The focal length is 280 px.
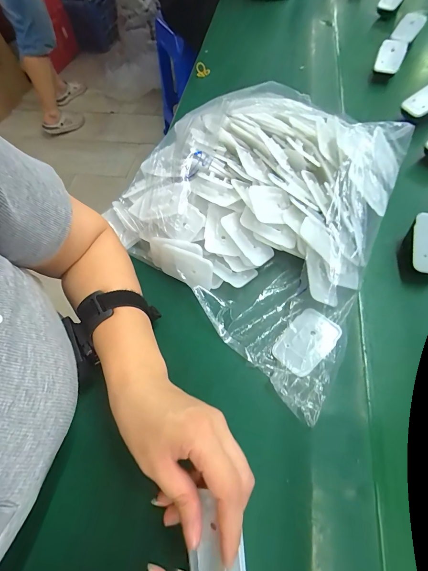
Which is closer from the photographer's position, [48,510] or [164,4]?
[48,510]

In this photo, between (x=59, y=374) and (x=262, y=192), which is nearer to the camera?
(x=59, y=374)

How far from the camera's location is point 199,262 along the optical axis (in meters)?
0.30

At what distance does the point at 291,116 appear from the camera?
0.34 m

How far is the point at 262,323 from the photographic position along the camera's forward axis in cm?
30.1

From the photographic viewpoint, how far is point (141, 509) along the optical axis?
25.6 centimetres

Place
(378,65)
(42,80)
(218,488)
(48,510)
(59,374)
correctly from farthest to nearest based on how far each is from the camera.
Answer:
(42,80) → (378,65) → (48,510) → (59,374) → (218,488)

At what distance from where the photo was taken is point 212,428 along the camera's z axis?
0.19 metres

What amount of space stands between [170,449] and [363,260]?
26.8cm

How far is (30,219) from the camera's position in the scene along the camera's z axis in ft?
0.68

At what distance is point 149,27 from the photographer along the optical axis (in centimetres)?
142.9

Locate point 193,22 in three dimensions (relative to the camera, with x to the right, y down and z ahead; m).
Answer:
(-0.062, -0.790, 0.828)

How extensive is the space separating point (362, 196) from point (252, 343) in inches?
7.72

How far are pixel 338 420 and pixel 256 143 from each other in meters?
0.31

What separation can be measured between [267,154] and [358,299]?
0.648ft

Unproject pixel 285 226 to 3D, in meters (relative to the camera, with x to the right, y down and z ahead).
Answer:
(0.081, -0.066, 0.311)

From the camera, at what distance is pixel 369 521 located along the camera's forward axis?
21.5 cm

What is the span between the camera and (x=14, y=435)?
0.16 meters

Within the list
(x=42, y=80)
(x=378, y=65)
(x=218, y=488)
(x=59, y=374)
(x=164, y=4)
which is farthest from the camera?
(x=42, y=80)

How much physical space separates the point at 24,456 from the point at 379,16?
0.86 meters

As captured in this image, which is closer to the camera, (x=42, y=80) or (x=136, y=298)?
(x=136, y=298)

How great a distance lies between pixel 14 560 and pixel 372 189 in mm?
467

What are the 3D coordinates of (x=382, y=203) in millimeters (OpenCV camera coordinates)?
(190, -92, 310)
